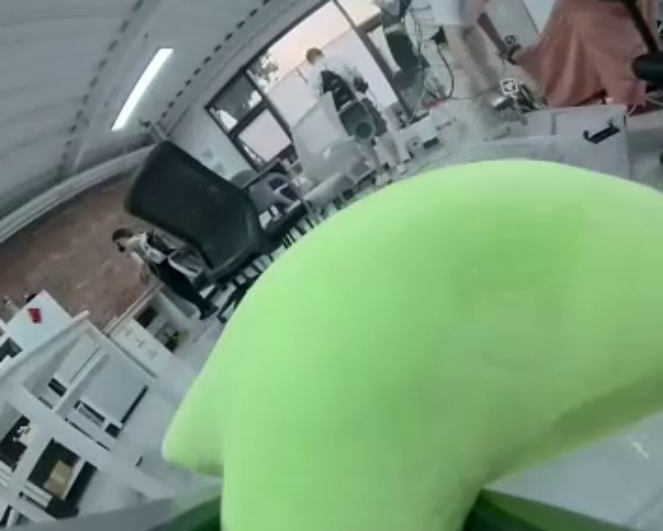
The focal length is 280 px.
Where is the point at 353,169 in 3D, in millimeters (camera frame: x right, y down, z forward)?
(122, -550, 1643)

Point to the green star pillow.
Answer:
(458, 374)

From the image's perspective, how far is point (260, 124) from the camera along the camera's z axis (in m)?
4.774

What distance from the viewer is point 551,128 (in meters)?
1.237

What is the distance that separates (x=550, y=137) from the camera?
81.3 cm

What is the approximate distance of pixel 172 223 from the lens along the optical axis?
4.275ft

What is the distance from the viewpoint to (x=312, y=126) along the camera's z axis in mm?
1864

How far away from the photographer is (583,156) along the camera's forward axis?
80.1 cm

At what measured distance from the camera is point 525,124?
1.270 metres

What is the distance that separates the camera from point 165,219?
128.4cm
